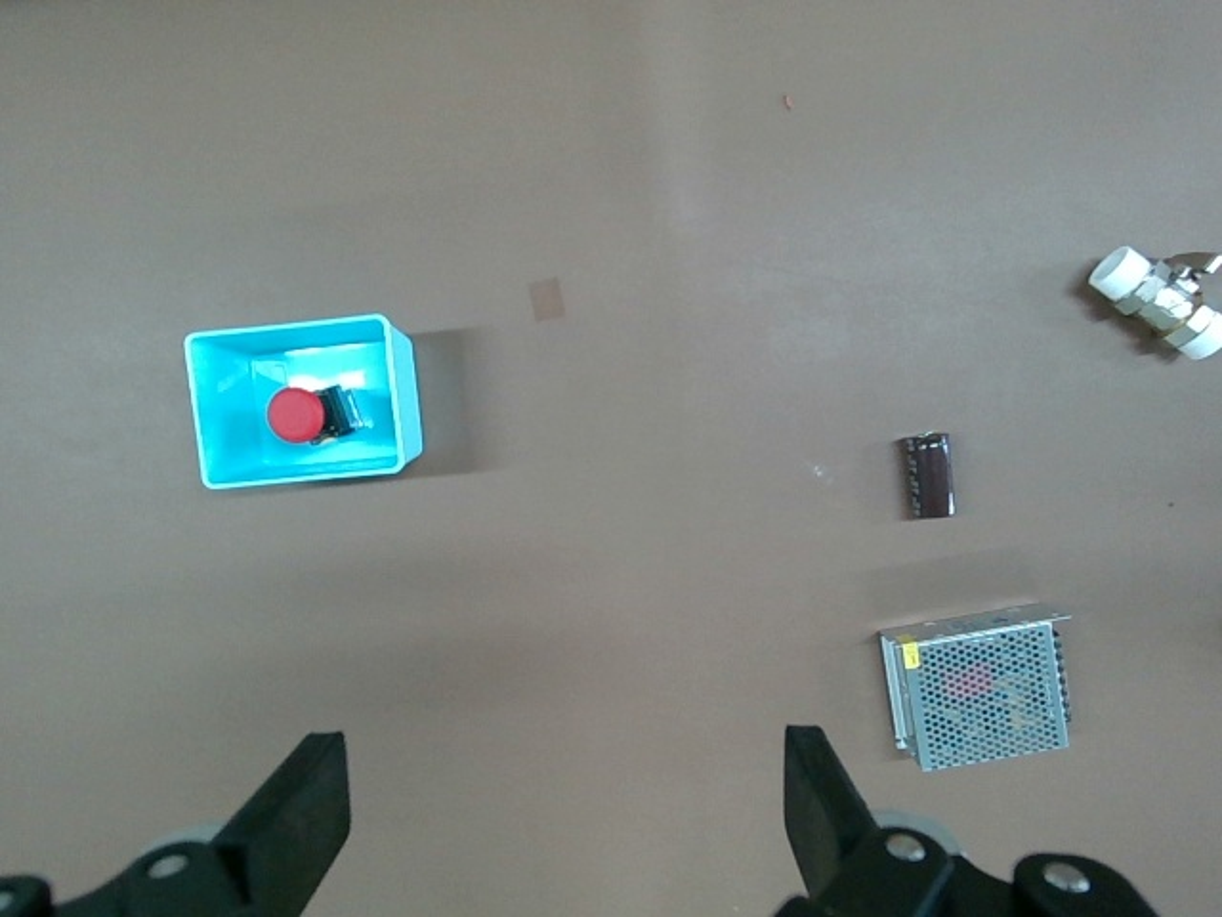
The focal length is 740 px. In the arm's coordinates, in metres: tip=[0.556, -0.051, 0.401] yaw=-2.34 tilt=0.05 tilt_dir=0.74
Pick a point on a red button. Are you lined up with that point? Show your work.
Red button: pixel (293, 413)
Where the gripper would land: (630, 501)
Offset right in the picture ≈ -0.225 m
Offset up in the picture ≈ 0.073 m
Picture right, in the arm's axes = (cos(yaw), sin(yaw)) = (cos(-2.34), sin(-2.34)) = (-0.696, -0.718)
Picture up, in the arm's axes = (-sin(yaw), cos(yaw)) = (0.718, -0.696)
Move = offset right · picture right + offset up · picture up = -0.225 · (-0.696, -0.718) + 0.073 · (0.718, -0.696) = (0.209, 0.111) m
New position = tip + move = (0.556, -0.051) + (0.209, 0.111) = (0.765, 0.060) m
Distance to move = √(0.209² + 0.111²) = 0.237 m
Lined up (within 0.02 m)? 0.237 ≥ 0.02, so no
